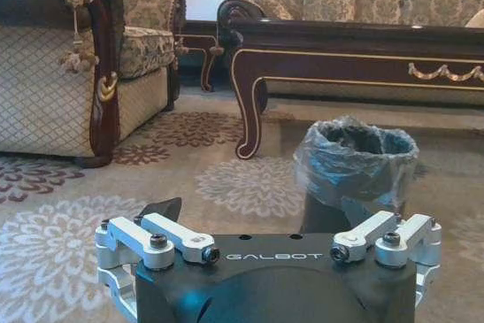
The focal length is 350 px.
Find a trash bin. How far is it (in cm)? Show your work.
Location: (354, 165)
Edge pixels: (295, 179), (415, 166)
Apparent span = sqrt((415 - 295)^2 + (179 - 166)^2) = 121 px
Real span: about 24.1 cm
Distance = focal length * real span / apparent span = 350 * 24.1 / 121 = 69.7 cm
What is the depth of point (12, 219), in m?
0.869
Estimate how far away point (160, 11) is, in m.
1.802
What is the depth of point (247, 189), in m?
1.096
